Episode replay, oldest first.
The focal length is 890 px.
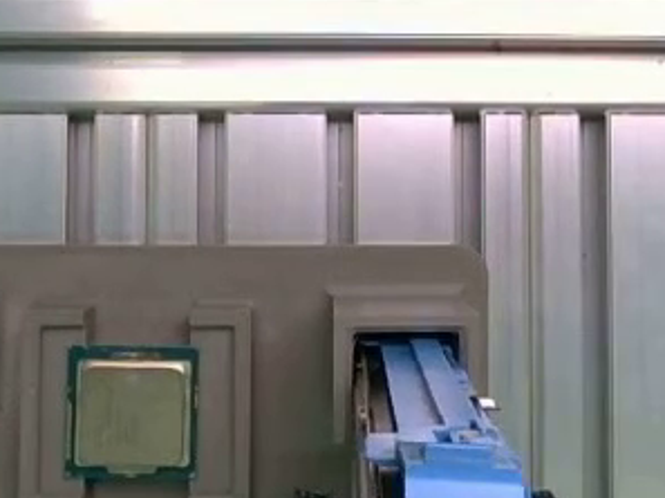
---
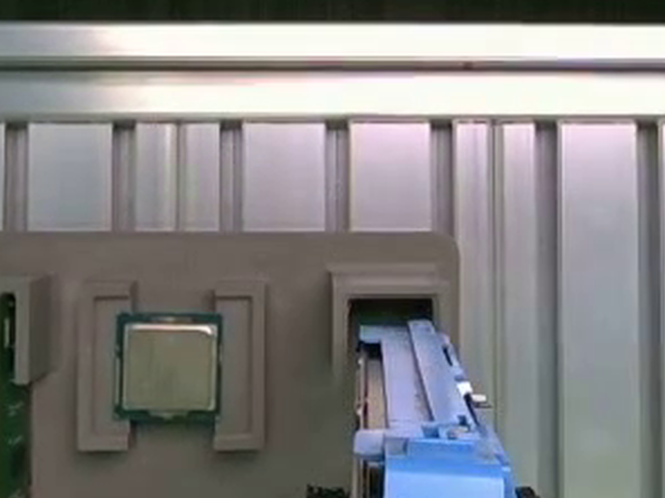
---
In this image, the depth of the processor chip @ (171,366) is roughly 30.6 cm.
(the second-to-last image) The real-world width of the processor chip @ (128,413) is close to 3.6 cm.
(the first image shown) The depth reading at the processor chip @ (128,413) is 24.8 cm.
